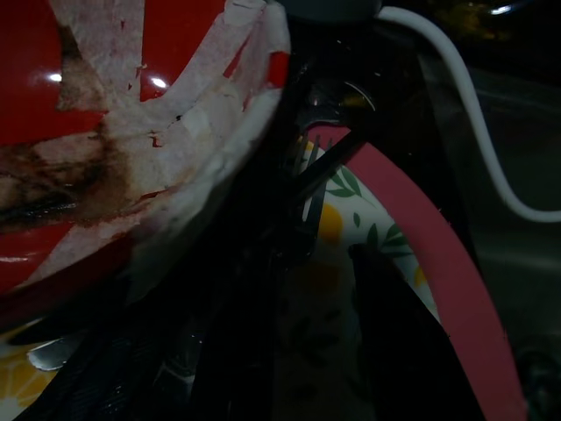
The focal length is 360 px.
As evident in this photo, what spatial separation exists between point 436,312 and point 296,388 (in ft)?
0.188

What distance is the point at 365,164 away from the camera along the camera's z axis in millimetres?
150

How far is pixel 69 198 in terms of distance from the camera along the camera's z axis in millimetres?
113

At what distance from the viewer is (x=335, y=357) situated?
10.6cm

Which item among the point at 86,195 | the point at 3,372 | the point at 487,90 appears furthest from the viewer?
the point at 487,90

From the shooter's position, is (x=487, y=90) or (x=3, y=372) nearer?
(x=3, y=372)

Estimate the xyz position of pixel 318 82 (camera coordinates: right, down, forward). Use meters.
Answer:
(0.018, -0.067, 0.188)

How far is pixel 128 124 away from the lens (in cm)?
12.7

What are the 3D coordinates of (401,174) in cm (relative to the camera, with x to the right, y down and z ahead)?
(4.8, -1.4, 14.6)

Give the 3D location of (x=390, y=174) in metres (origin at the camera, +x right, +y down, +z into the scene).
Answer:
(0.044, -0.014, 0.147)

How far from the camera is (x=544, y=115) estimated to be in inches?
11.51

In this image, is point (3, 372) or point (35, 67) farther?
point (35, 67)

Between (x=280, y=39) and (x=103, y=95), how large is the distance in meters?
0.083

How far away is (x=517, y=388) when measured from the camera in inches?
4.23

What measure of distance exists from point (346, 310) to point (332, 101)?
11.0 cm

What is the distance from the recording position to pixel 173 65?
0.128 metres

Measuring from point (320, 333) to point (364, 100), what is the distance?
0.419ft

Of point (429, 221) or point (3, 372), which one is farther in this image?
point (429, 221)

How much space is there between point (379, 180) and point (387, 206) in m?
0.012

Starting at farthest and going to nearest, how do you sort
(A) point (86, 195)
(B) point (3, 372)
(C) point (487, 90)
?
(C) point (487, 90) → (A) point (86, 195) → (B) point (3, 372)

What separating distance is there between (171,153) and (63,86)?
4.4 cm

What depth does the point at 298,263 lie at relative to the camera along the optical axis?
116 millimetres

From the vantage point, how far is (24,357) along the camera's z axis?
93 mm
